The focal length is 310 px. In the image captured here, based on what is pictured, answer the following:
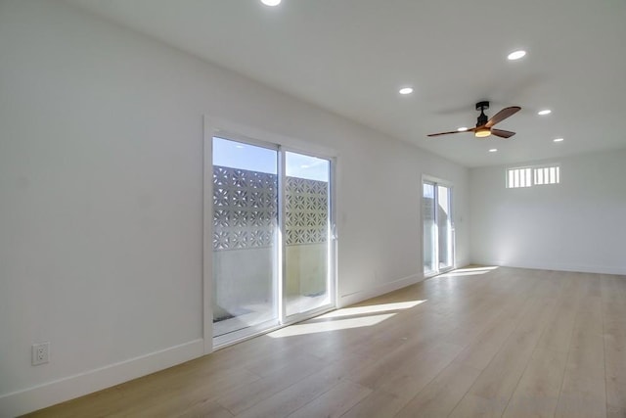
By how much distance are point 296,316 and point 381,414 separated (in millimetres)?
1895

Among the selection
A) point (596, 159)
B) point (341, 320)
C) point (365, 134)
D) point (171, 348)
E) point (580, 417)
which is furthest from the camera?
point (596, 159)

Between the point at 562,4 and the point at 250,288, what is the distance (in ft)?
11.4

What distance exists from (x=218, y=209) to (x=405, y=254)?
153 inches

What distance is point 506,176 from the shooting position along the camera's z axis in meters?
8.00

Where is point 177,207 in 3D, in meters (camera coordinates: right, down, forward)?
(-1.17, -0.02, 2.65)

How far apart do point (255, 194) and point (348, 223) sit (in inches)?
66.0

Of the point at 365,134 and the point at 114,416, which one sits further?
the point at 365,134

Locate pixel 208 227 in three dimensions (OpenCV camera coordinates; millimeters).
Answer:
(-961, 171, 2840)

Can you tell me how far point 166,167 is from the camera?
2.60 metres

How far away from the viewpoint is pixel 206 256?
2816mm

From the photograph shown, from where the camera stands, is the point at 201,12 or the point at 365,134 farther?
the point at 365,134

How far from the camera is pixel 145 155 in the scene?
248cm

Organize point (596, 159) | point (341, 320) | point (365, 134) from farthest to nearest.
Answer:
point (596, 159) → point (365, 134) → point (341, 320)

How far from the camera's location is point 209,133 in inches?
113

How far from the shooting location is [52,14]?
2.08m

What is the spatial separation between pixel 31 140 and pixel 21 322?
1150 mm

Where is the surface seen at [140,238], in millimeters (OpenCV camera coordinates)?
(-1363, 232, 2432)

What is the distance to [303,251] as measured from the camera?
12.8ft

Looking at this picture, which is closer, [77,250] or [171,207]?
[77,250]

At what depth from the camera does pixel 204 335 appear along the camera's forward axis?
9.19 ft

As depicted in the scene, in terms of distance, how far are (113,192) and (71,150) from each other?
0.38 meters

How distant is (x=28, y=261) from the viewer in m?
1.96
